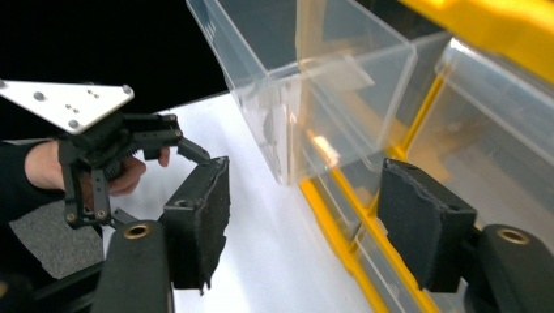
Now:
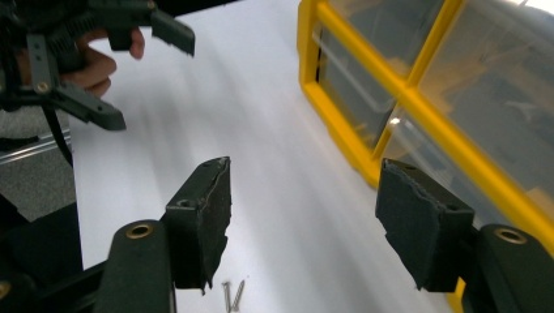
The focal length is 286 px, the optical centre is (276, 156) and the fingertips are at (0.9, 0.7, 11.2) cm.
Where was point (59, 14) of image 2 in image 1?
[113, 152]
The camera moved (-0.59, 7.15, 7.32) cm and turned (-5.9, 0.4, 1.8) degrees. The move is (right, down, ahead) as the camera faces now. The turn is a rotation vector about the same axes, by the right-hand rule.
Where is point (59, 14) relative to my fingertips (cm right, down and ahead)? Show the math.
In image 1: (113, 152)
Lens distortion: small
With the camera's turn undone = (113, 152) rotated by (5.9, -0.4, -1.8) degrees = (109, 128)
Shift in y = 128 - 14 = 114 px
Pixels from centre = 128 - 156 = -28 px
Depth = (focal length * move down - pixels from centre * move ahead) / shift = (286 * 7.15 - (-28) * 7.32) / 114 = (2044.9 - (-204.96)) / 114 = 2249.86 / 114 = 19.7 cm
Right of the camera: about -15.2 cm
Down from the camera: about -9.8 cm
Offset = (right, down, depth) - fingertips = (-15.2, -9.8, 19.7) - (0.9, 0.7, 11.2) = (-16.1, -10.5, 8.5) cm
If I closed now, would that point be between the fingertips? no
